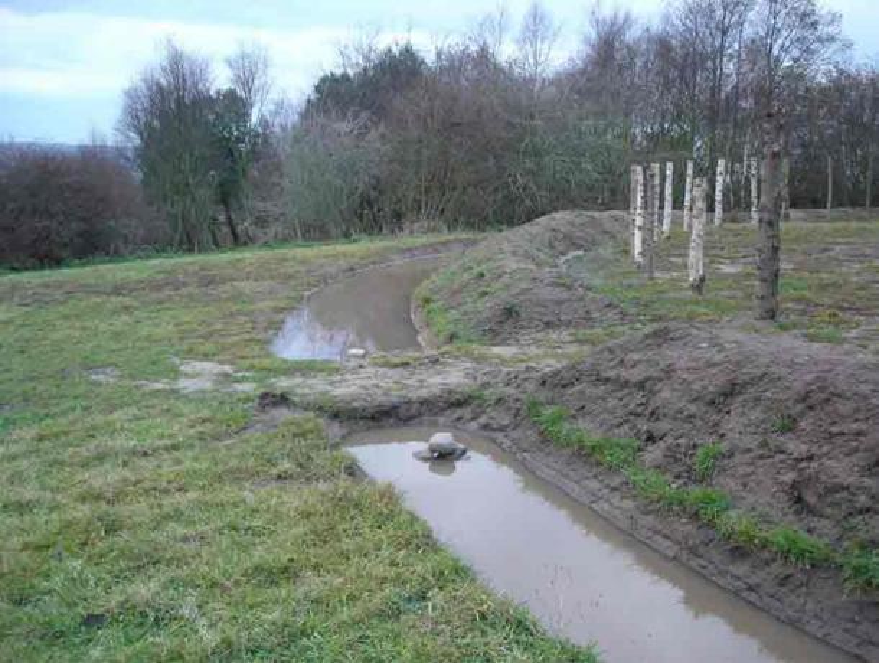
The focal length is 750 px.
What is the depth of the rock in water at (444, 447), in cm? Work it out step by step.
Endpoints: (426, 448), (466, 446)
Physical size ≈ 38.0 cm
Size in pixels = √((466 − 426)² + (448 − 446)²) = 40 px
Distance = focal length × physical size ÷ size in pixels = 750 × 38.0 ÷ 40 = 712.5 cm
